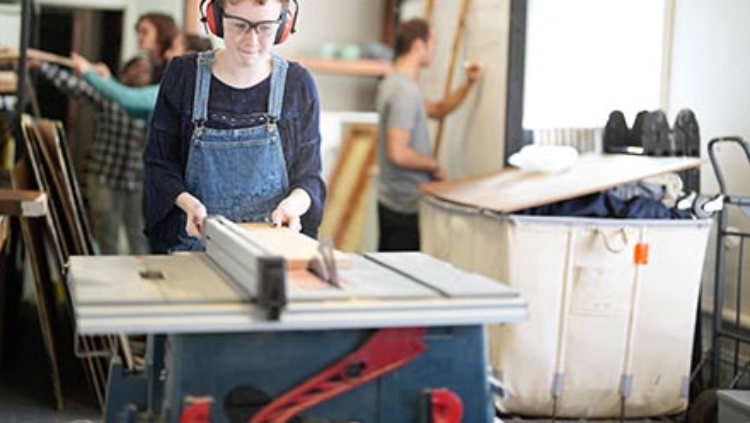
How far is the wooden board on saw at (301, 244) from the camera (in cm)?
192.5
